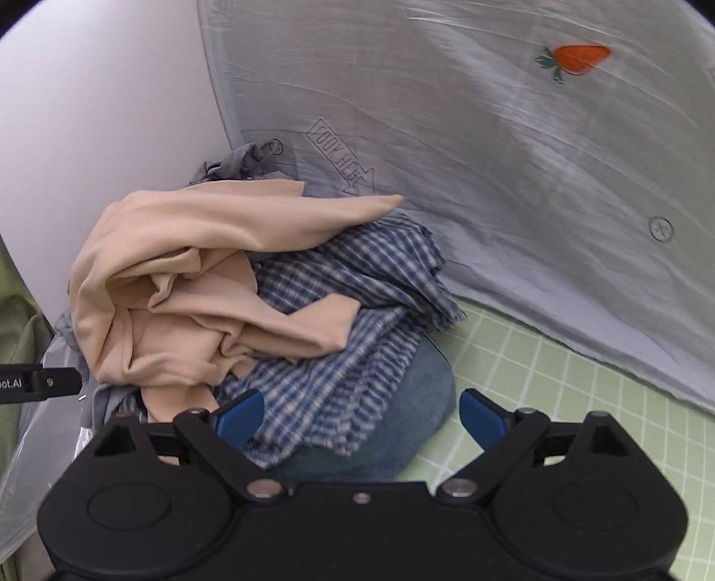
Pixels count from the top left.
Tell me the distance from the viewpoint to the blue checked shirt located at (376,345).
About 25.1 centimeters.
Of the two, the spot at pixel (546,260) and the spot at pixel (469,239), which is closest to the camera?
The spot at pixel (546,260).
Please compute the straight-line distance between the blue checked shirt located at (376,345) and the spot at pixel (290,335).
About 6.8 centimeters.
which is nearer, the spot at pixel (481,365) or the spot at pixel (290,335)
The spot at pixel (290,335).
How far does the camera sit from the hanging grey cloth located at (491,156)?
About 30.2 centimeters.
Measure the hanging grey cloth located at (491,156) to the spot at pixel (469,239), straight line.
About 11.2 centimeters.
